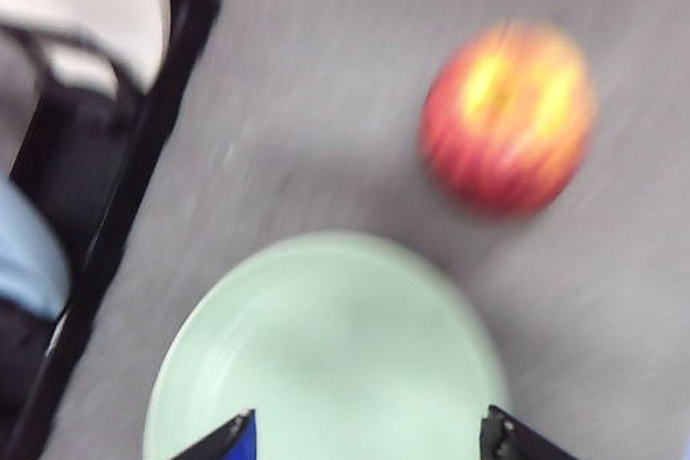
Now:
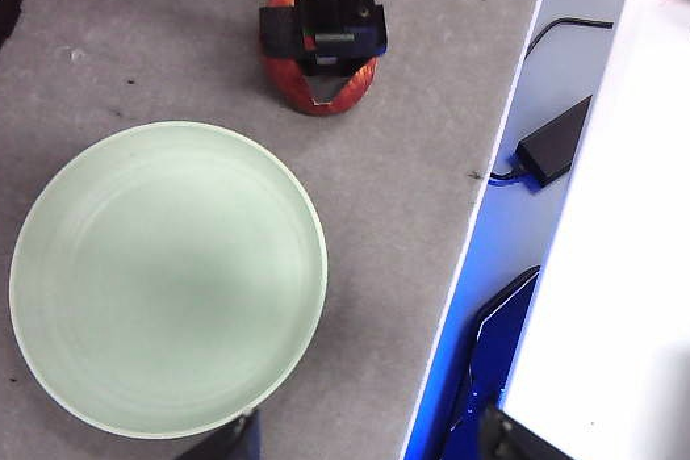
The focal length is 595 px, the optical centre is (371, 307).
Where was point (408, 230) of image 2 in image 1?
[633, 383]
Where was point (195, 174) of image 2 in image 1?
[347, 297]
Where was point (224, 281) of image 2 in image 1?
[378, 436]
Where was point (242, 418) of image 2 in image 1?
on the gripper
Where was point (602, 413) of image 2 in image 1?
out of view
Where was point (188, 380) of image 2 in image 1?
out of view
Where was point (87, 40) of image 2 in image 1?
[240, 139]
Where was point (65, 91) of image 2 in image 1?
[217, 199]
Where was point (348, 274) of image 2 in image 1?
hidden
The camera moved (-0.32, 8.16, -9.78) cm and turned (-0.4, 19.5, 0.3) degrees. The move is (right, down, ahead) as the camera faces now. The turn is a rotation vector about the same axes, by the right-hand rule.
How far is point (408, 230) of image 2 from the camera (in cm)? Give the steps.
Match in image 1: (633, 383)
Lens distortion: small
Corrected for the turn = (633, 383) rotated by (0.4, -19.5, -0.3) degrees = (416, 372)
Shift in y = 372 − 230 = 142 px
Pixels from centre = 372 − 307 = 65 px
Depth = (focal length × move down − pixels from centre × move ahead) / shift = (595 × 8.16 − 65 × (-9.78)) / 142 = (4855.2 − (-635.7)) / 142 = 5490.9 / 142 = 38.7 cm
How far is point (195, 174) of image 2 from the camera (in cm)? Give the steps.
Match in image 1: (347, 297)
Lens distortion: small
Corrected for the turn = (347, 297) rotated by (0.4, -19.5, -0.3) degrees = (133, 293)
Shift in y = 293 − 174 = 119 px
Pixels from centre = 293 − 307 = -14 px
Depth = (focal length × move down − pixels from centre × move ahead) / shift = (595 × 8.16 − (-14) × (-9.78)) / 119 = (4855.2 − 136.92) / 119 = 4718.28 / 119 = 39.6 cm
